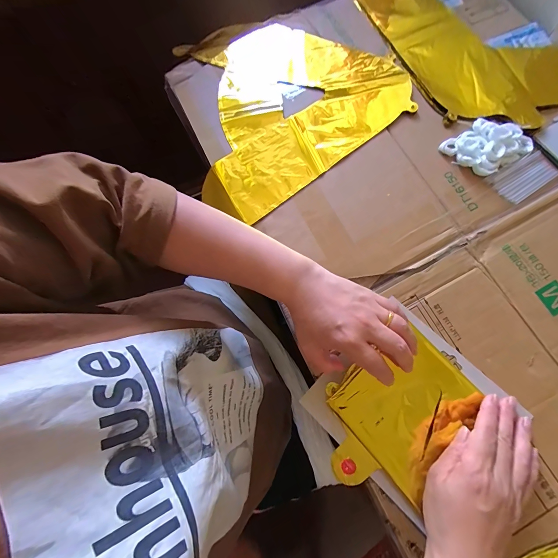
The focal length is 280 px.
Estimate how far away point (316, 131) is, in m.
0.420
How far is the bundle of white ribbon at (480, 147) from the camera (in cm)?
38.9
